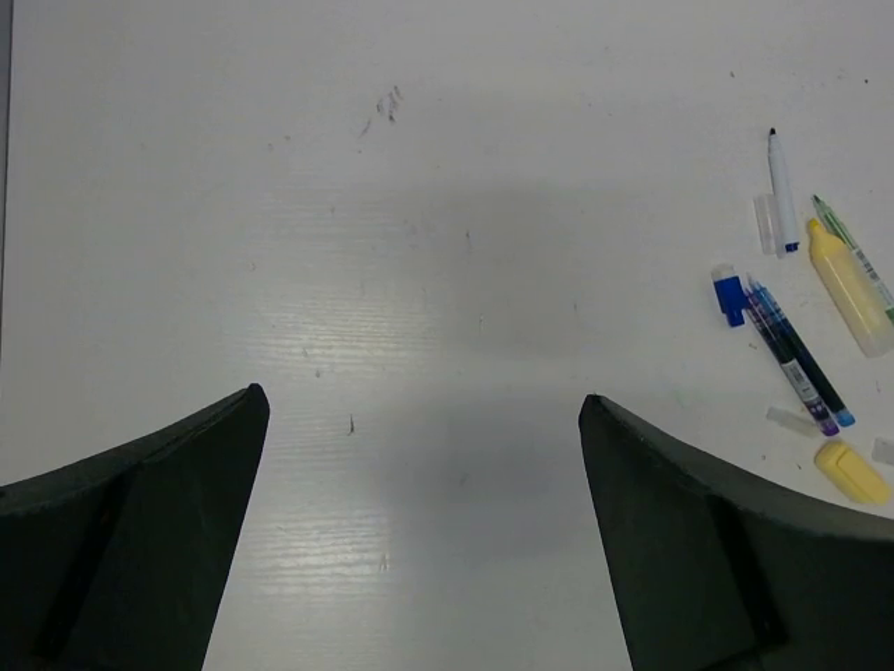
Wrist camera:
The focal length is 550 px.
**Question:** Please report the left/right offset of the yellow highlighter seen at x=861, y=482 from the gripper.
**Answer:** It comes to 28.3 centimetres right.

**Question:** Quick check: fingertips to the yellow highlighter seen at x=861, y=482, along the approach axis, how far?
**Answer:** 7.8 centimetres or so.

**Question:** If the end effector travels 38 centimetres straight along where it's pointed, does it stop short of the small blue cap seen at x=728, y=287?
**Answer:** no

**Question:** the white pen seen at x=777, y=160 less than 30 centimetres from the end effector fingertips
**Answer:** no

**Question:** whats the distance gripper tips -> the pale yellow tube seen at x=858, y=301
**Answer:** It measures 37.3 centimetres.

**Question:** left or right to line up w/ the small blue cap seen at x=728, y=287?
**Answer:** Right for the small blue cap seen at x=728, y=287.

